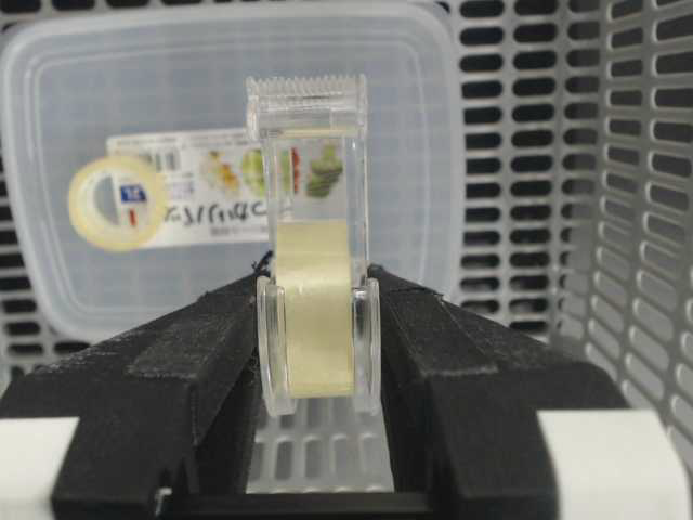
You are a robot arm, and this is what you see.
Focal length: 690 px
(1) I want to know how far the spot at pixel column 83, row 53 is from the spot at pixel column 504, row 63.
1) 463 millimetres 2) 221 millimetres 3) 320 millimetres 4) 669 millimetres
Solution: 2) 221 millimetres
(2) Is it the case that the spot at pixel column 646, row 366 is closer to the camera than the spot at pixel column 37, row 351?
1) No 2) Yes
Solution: 2) Yes
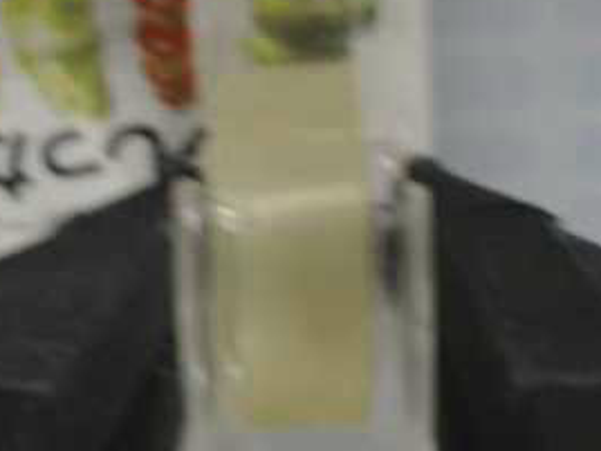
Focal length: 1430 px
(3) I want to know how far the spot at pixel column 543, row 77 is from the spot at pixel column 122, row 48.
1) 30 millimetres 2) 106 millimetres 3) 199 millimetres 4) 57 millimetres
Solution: 2) 106 millimetres
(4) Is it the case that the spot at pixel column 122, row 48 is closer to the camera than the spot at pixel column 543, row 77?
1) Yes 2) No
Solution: 1) Yes
